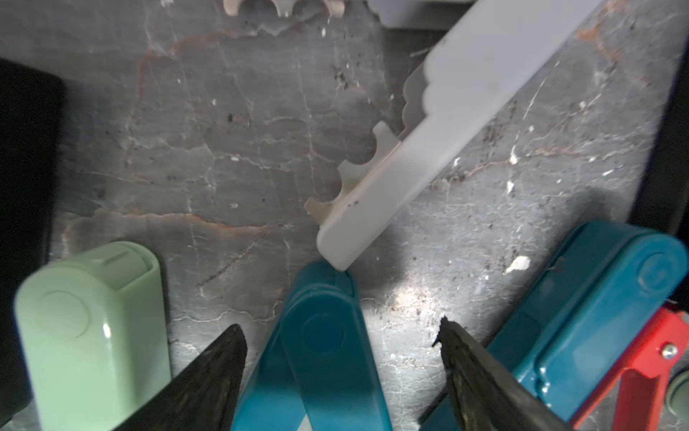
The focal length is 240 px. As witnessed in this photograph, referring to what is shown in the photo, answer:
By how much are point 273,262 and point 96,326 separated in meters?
0.061

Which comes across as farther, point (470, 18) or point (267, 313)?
point (267, 313)

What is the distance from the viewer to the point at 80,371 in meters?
0.085

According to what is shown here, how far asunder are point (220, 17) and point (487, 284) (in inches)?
6.50

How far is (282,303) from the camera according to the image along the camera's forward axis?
114 millimetres

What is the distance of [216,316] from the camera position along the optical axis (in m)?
0.113

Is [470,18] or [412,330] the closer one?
[470,18]

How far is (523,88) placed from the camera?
0.362 feet

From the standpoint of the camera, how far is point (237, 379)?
0.276ft

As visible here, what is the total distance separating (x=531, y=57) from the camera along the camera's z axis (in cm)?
8.1

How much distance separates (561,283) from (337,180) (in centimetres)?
11.3

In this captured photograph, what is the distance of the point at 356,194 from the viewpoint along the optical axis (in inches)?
3.31

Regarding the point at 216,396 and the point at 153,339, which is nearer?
the point at 216,396

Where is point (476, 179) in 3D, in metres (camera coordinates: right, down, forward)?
(0.063, -0.012, 0.115)

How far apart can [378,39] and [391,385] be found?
0.157m

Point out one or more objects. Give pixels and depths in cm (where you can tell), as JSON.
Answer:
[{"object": "straight teal pliers", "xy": [596, 299], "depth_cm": 9.9}, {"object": "grey toothed pliers", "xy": [429, 149], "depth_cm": 8.3}, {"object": "mint pliers", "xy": [86, 328], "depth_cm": 8.1}, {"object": "V-spread teal pliers", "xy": [325, 376]}, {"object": "red toothed pliers", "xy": [648, 372]}]

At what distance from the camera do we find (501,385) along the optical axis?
0.060 metres

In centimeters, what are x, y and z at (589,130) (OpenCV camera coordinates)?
(11.9, -3.4, 11.7)
